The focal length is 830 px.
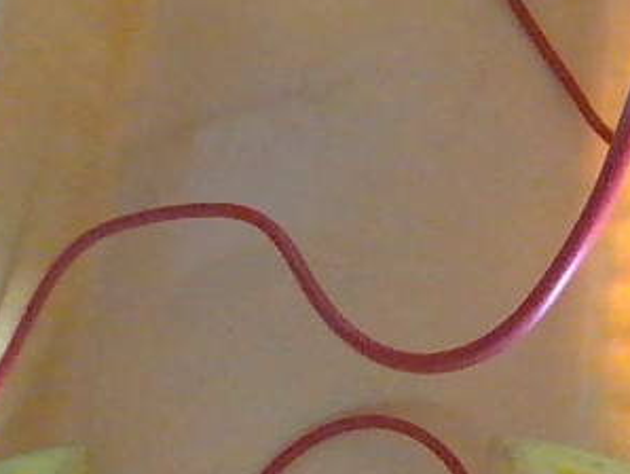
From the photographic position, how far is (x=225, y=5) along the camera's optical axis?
237 millimetres

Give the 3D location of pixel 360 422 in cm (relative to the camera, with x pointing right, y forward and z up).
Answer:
(1.1, 21.8, -4.7)

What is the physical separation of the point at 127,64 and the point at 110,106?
0.045 feet

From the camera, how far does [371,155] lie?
0.226 metres

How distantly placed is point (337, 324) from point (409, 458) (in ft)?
0.124

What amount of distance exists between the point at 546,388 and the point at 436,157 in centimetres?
6.5

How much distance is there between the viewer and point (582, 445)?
0.685 feet

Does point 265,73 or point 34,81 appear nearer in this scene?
point 34,81

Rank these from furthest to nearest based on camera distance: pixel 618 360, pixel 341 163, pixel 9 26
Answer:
pixel 341 163 > pixel 618 360 > pixel 9 26

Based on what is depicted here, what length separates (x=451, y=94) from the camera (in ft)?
0.735

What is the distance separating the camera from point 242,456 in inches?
8.75

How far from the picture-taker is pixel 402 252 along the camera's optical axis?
22.1 centimetres

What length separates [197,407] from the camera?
22.5 centimetres

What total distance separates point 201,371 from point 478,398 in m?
0.073

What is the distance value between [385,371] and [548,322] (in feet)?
0.142

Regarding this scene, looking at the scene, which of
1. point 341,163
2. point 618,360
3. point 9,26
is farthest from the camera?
point 341,163

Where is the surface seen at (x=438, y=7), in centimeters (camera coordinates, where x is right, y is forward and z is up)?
(3.4, 22.7, 6.4)

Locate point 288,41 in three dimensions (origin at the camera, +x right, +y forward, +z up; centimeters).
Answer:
(-0.8, 23.2, 5.6)

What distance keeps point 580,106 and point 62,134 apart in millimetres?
135

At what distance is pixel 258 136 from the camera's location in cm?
23.1

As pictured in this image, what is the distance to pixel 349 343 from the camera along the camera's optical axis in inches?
8.70

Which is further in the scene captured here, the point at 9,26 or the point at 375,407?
the point at 375,407
